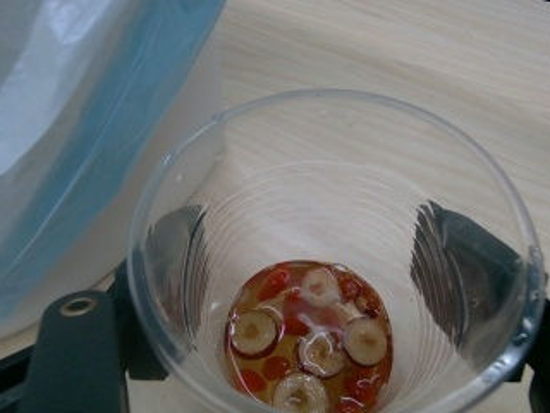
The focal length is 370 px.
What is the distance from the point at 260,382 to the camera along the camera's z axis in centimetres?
8.6

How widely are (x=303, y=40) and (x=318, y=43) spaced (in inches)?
0.49

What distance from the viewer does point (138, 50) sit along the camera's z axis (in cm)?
8.3

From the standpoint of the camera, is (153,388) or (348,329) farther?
(153,388)

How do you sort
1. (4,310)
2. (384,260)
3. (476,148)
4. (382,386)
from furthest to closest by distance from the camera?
(476,148) > (384,260) > (4,310) > (382,386)

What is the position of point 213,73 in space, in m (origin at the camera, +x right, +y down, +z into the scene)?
(-0.029, -0.063, 0.177)

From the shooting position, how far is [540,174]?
199 mm

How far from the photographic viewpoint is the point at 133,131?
0.10 m

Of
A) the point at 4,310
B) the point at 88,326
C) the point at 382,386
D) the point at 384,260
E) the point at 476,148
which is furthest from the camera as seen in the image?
the point at 476,148

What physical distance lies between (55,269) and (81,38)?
0.09 m

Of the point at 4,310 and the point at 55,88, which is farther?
the point at 4,310

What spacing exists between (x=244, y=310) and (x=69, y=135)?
57mm

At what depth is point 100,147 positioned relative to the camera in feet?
0.29

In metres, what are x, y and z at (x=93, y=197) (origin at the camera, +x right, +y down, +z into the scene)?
(-0.050, -0.003, 0.102)

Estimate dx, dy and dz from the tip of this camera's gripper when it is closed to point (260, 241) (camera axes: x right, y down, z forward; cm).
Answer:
(-1.6, 0.9, 5.4)

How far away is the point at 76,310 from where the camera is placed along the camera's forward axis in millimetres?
65

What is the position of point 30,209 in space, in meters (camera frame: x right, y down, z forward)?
(-0.056, 0.001, 0.086)

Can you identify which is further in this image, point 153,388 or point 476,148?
point 476,148

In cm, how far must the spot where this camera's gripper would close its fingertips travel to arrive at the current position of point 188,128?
8.8

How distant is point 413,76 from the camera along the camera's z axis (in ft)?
0.84

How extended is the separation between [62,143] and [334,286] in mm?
72

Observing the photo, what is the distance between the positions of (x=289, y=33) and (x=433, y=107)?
0.13 m

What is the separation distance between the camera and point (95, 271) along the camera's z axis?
0.15 m

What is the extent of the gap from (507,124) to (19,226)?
0.25m

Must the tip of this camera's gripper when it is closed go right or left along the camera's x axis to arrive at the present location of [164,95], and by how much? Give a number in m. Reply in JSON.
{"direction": "left", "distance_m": 0.039}

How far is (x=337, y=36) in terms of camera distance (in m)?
0.29

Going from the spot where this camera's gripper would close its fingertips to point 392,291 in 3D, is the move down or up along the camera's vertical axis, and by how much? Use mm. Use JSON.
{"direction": "down", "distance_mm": 27}
